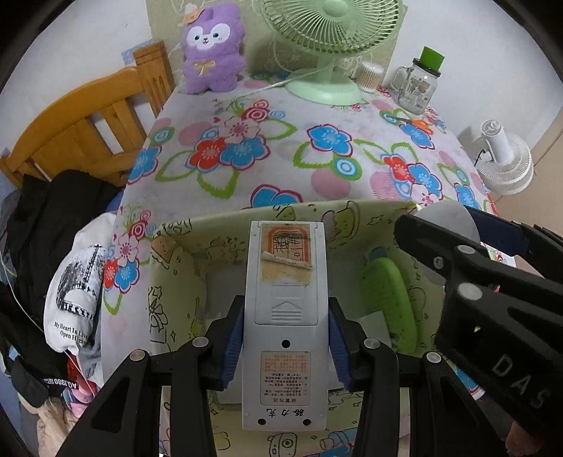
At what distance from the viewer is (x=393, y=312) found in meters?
0.156

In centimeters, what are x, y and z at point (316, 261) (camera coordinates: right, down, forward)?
(1.8, 0.9, 11.6)

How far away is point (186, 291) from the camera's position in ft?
0.495

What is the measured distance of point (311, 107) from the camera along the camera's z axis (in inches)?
13.63

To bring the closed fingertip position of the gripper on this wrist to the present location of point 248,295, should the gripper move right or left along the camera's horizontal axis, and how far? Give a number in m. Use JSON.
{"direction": "left", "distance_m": 0.018}

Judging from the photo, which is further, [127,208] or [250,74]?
[250,74]

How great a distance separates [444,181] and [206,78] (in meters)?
0.502

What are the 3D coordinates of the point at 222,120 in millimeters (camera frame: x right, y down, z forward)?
(-105, -215, 317)

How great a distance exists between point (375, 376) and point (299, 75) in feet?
1.704

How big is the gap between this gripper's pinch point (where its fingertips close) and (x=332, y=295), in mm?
90

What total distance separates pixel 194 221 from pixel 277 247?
56 mm

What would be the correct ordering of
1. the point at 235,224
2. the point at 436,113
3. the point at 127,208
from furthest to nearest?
the point at 436,113 → the point at 127,208 → the point at 235,224

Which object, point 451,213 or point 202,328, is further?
point 202,328

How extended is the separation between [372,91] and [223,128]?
1.264ft

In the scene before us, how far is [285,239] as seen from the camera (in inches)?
4.77

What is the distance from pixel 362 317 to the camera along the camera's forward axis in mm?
160

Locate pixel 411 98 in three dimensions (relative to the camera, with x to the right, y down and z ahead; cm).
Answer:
(30.0, -34.5, 35.5)

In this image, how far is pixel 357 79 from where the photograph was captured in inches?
15.57

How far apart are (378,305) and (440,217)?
0.361ft

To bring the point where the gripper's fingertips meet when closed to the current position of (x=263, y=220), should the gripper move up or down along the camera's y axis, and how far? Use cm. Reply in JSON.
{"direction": "up", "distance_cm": 4.9}

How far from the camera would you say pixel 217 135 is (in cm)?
30.0

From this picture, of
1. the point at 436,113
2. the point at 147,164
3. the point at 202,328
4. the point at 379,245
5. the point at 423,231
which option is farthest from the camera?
the point at 436,113

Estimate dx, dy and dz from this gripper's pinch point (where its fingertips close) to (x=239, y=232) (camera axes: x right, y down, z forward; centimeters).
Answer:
(-2.9, -4.3, 1.3)

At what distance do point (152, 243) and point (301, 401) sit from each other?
0.412ft

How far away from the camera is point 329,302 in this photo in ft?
0.366

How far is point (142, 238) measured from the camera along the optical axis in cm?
22.5

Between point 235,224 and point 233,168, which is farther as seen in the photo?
point 233,168
